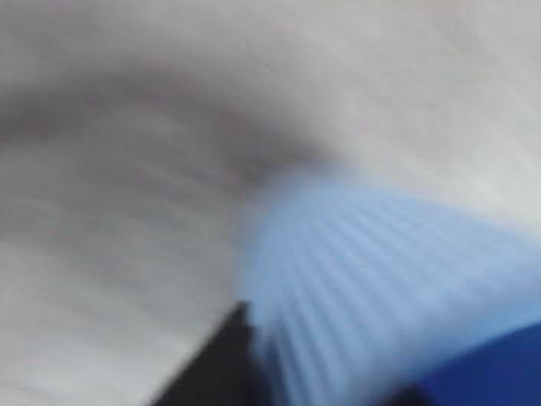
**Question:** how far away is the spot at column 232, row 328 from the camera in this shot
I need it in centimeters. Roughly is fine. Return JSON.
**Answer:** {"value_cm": 11}

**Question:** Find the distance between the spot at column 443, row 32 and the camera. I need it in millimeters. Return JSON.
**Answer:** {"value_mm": 227}

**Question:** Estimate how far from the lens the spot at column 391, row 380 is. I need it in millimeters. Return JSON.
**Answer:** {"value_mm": 94}

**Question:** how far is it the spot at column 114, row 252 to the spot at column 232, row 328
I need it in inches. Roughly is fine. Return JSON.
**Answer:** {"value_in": 3}

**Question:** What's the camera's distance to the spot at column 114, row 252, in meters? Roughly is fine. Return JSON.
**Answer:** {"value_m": 0.18}

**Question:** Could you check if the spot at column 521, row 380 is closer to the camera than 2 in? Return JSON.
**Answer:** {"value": false}

